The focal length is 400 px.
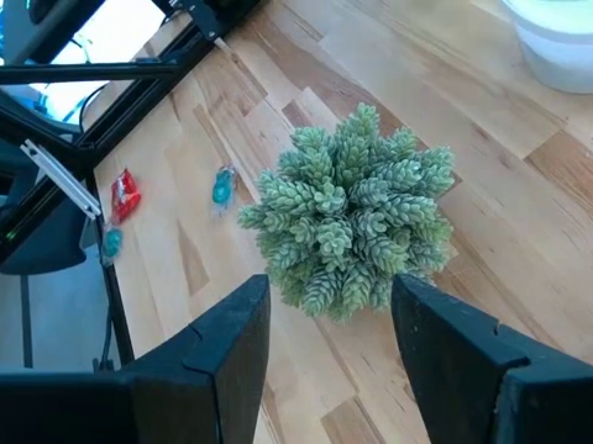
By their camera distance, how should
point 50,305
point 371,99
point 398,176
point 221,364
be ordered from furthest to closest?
point 50,305
point 371,99
point 398,176
point 221,364

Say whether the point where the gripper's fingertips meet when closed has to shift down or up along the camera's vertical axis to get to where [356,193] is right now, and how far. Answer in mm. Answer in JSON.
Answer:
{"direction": "up", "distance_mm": 37}

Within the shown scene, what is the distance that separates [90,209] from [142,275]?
186 mm

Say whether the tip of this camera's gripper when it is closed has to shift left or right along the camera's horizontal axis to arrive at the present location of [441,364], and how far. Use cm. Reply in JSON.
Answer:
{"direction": "right", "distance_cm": 1.7}

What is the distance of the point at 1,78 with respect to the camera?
1.758 ft

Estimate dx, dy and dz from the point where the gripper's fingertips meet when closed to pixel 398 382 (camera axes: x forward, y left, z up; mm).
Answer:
(207, -70, -109)

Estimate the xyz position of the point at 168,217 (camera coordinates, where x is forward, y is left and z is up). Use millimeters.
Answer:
(538, 172, 6)

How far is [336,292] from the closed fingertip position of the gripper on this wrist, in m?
0.152

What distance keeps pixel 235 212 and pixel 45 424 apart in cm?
44.5

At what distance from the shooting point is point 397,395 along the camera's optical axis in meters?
0.313

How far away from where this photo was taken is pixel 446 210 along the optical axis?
0.346 m

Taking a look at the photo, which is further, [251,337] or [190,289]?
[190,289]

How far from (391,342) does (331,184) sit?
15.6 cm

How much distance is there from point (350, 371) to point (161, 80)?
535mm

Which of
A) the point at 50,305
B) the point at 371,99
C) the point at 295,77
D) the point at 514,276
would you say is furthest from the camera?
the point at 50,305

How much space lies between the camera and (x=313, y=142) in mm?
265

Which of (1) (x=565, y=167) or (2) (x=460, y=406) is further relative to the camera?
(1) (x=565, y=167)

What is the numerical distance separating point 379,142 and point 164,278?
340mm

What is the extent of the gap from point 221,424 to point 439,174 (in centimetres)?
22.4

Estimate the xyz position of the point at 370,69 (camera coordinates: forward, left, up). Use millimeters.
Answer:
(449, -83, 172)

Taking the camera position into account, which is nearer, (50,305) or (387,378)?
(387,378)

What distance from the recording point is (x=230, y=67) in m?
0.588

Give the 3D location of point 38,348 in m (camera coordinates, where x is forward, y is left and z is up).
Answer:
(2.108, 1.368, -0.672)

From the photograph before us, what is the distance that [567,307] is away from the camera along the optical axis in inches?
10.88

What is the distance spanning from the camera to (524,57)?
35.8cm

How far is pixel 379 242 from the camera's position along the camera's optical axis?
0.250 meters

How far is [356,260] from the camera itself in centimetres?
25.8
